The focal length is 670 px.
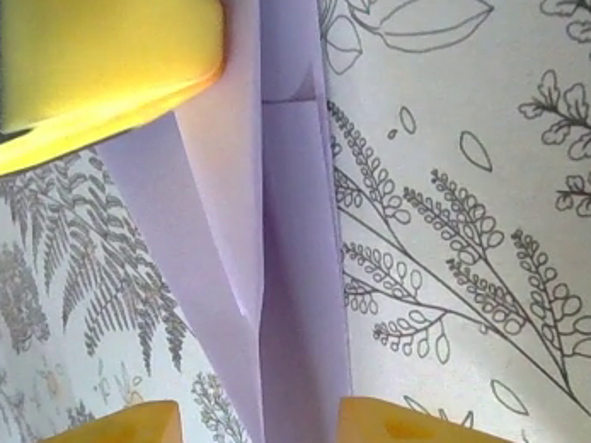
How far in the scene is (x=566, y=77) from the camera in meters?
0.087

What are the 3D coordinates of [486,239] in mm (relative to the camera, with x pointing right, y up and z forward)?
(28, -3, 101)

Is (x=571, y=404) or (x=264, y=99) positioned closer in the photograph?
(x=571, y=404)

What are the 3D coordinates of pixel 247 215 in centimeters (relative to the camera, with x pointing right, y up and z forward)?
(-1.0, 0.1, 13.2)

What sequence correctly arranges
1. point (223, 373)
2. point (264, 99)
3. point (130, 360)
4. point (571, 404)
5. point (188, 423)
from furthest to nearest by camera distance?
point (130, 360), point (188, 423), point (223, 373), point (264, 99), point (571, 404)

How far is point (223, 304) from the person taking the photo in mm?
153

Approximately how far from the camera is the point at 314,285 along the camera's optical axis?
0.130 meters

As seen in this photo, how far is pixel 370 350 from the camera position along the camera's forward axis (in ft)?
0.407

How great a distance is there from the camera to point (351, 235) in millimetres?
122

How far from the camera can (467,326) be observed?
0.349ft

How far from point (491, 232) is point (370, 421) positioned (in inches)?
1.35

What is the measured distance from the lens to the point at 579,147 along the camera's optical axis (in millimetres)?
87

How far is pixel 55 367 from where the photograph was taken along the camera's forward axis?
265mm

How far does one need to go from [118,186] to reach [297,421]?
0.284ft

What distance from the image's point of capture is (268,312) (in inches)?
5.44

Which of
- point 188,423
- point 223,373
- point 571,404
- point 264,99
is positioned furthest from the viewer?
point 188,423

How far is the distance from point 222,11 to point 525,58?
0.055m

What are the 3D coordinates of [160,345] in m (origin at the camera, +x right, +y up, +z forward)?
(-0.038, -0.035, 0.188)

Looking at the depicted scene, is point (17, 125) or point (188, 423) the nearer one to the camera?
point (17, 125)

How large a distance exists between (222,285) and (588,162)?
0.087 meters

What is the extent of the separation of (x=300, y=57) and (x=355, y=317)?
49mm

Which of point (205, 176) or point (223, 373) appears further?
point (223, 373)

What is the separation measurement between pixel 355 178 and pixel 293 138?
0.052 feet
